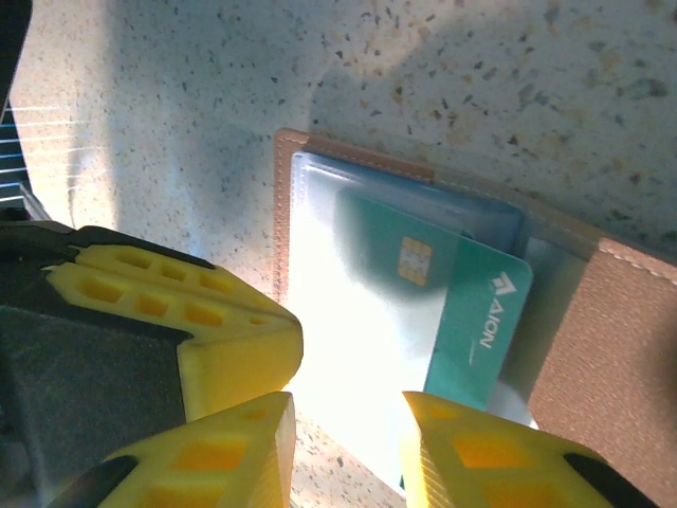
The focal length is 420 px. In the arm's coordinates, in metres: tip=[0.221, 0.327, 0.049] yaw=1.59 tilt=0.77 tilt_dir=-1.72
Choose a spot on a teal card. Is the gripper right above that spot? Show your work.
Teal card: pixel (444, 297)
Where the gripper would land: (408, 367)
Offset right in the image: about 0.008 m
Offset up in the image: about 0.022 m
Image right, in the arm's axes = (cos(yaw), sin(yaw)) = (cos(1.59), sin(1.59)) = (-0.019, 1.000)
Image up, in the arm's axes = (-sin(yaw), cos(yaw)) = (-1.000, -0.019)
Move = offset right * image right + offset up * image up = 0.008 * (-0.019, 1.000) + 0.022 * (-1.000, -0.019) = (-0.022, 0.008) m
New position = tip + move = (0.221, 0.327) + (-0.022, 0.008) = (0.199, 0.335) m
Distance to move = sqrt((-0.022)^2 + 0.008^2) = 0.023 m
Lined up (within 0.02 m)? 0.023 >= 0.02, so no
